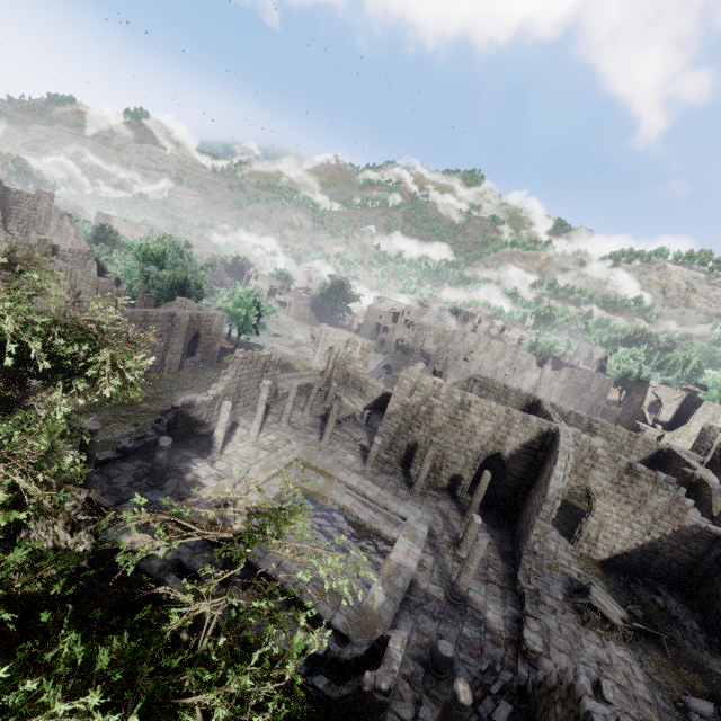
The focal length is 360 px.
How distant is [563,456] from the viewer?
19047 millimetres

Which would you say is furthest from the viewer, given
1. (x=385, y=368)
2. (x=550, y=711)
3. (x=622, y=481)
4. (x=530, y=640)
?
(x=385, y=368)

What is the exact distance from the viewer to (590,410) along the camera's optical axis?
206ft

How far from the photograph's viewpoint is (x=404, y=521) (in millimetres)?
20047

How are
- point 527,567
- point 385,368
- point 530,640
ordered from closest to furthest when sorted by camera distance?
1. point 530,640
2. point 527,567
3. point 385,368

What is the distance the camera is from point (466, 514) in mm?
21781

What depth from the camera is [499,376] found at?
69250 millimetres

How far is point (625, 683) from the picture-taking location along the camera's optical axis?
14320 mm

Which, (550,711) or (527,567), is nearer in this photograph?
(550,711)

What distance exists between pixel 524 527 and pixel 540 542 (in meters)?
1.75

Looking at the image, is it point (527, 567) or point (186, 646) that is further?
point (527, 567)

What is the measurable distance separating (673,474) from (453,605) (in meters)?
21.6

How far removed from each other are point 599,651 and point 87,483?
864 inches

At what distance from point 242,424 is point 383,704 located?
20.8 m

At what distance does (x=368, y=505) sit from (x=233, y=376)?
11.6m

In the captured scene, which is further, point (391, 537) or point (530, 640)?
point (391, 537)

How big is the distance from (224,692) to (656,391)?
160 feet

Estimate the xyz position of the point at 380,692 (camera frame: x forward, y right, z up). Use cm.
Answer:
(557, 30, -512)

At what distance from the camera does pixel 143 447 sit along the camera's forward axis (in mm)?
18641

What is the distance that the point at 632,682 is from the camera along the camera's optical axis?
570 inches

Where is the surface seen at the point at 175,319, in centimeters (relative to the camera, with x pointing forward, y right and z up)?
(3231, -1661, 369)

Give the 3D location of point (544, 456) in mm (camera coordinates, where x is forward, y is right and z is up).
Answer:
(22297, 11392, -5957)

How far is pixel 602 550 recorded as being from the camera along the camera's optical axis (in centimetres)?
2203
